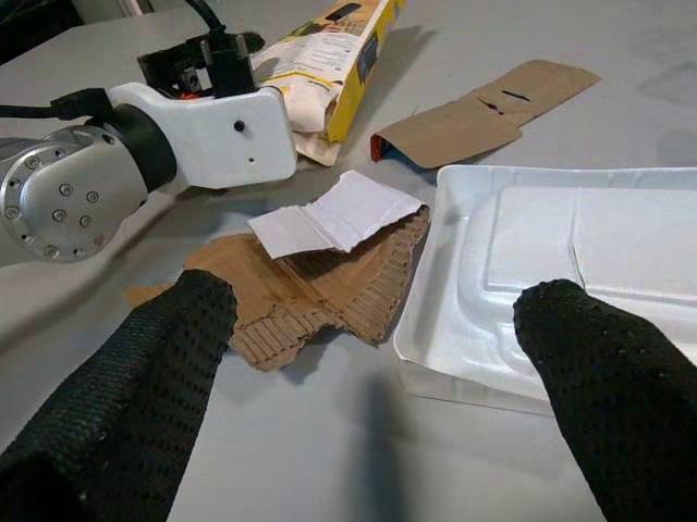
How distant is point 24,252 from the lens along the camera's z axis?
0.180 meters

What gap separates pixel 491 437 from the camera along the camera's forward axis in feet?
0.450

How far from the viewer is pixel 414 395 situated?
152mm

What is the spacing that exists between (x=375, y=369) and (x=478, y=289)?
48 millimetres

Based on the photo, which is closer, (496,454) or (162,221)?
(496,454)

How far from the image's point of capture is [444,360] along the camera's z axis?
14.9cm

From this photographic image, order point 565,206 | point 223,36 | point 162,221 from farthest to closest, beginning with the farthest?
point 162,221 > point 223,36 > point 565,206

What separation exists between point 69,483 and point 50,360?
18.8 centimetres

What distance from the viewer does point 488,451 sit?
135 mm

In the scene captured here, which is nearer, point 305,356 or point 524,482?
point 524,482

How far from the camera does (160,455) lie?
0.217 ft

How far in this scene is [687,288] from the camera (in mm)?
127

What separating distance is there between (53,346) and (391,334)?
161 millimetres

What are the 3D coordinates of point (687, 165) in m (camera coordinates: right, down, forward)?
(0.160, -0.043, 0.206)

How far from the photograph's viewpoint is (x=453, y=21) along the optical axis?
403mm

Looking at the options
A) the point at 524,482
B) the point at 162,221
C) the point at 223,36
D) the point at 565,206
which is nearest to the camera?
the point at 524,482

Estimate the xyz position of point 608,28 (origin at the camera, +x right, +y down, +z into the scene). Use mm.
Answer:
(193, -170, 325)

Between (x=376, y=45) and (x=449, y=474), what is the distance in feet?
0.933

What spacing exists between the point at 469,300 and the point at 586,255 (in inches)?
1.59

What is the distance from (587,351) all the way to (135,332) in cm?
7.4

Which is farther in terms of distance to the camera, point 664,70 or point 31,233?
point 664,70

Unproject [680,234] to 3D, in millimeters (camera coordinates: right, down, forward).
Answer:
(107, -8, 141)

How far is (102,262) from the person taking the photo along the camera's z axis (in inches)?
9.84
